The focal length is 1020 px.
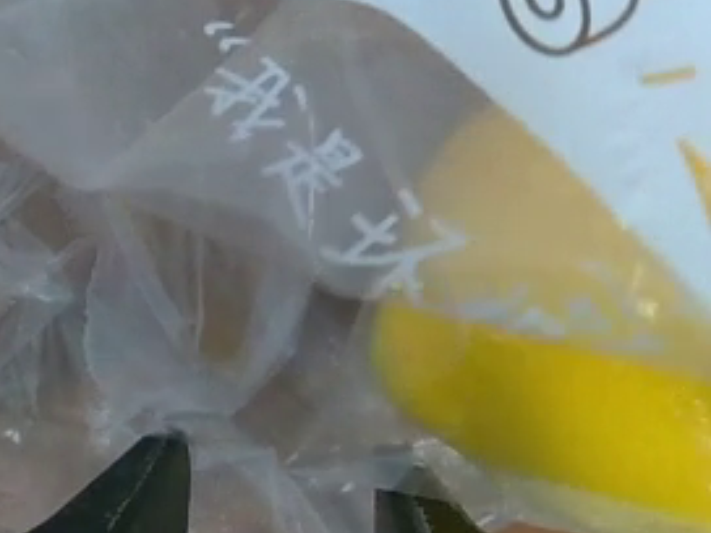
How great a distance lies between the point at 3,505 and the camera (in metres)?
0.172

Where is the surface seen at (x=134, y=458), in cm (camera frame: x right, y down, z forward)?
(-2.8, 2.4, 12.9)

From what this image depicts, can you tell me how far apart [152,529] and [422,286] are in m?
0.046

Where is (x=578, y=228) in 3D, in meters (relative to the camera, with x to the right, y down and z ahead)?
(0.026, -0.004, 0.120)

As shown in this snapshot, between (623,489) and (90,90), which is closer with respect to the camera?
(623,489)

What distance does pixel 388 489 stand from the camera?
0.120 meters

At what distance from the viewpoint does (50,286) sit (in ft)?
0.525

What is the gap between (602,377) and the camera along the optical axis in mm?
122

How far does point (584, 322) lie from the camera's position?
12.1cm

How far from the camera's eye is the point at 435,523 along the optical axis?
106mm

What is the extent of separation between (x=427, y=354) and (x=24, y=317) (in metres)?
0.068

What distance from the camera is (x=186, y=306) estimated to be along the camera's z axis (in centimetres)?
16.2

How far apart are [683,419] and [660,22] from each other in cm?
4.6

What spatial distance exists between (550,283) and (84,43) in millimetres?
75

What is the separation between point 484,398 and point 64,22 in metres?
0.079

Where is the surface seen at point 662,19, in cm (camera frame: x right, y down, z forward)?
(3.5, -2.8, 11.7)

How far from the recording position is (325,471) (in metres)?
0.181

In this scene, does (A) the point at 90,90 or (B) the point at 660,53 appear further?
(A) the point at 90,90

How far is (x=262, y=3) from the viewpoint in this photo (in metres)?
0.144
